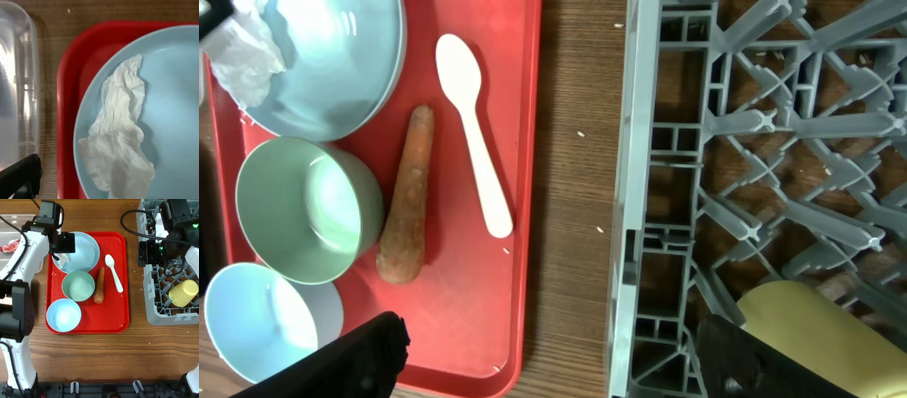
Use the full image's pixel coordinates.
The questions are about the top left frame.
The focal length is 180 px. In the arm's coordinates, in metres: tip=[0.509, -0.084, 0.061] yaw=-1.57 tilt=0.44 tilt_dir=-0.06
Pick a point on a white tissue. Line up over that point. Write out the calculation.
White tissue: at (119, 137)
Spot straight below the gripper: (120, 140)
Gap right in the image ≈ -0.001 m
Gap up in the image ≈ 0.002 m
Image right, in the arm's axes = (cos(yaw), sin(yaw)) = (cos(-1.57), sin(-1.57)) = (0.001, -1.000)
Image up, in the arm's axes = (-sin(yaw), cos(yaw)) = (1.000, 0.001)
Move = gap right · image right + gap up · image up = -0.001 · (0.001, -1.000) + 0.002 · (1.000, 0.001) = (0.002, 0.001) m
Target = tip + move = (0.509, -0.084) + (0.002, 0.001) = (0.511, -0.083) m
Length of the move = √(0.002² + 0.001²) = 0.002 m
Lined up already (within 0.02 m)? 0.002 < 0.02, so yes
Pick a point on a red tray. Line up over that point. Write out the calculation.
Red tray: at (71, 83)
Spot straight below the gripper: (120, 140)
Gap right in the image ≈ -0.042 m
Gap up in the image ≈ 0.047 m
Image right, in the arm's axes = (cos(yaw), sin(yaw)) = (cos(-1.57), sin(-1.57)) = (0.001, -1.000)
Image up, in the arm's axes = (-sin(yaw), cos(yaw)) = (1.000, 0.001)
Move = gap right · image right + gap up · image up = -0.042 · (0.001, -1.000) + 0.047 · (1.000, 0.001) = (0.047, 0.042) m
Target = tip + move = (0.509, -0.084) + (0.047, 0.042) = (0.556, -0.042) m
Length of the move = √(0.047² + 0.042²) = 0.063 m
Lined up already (within 0.02 m)? 0.063 ≥ 0.02, so no
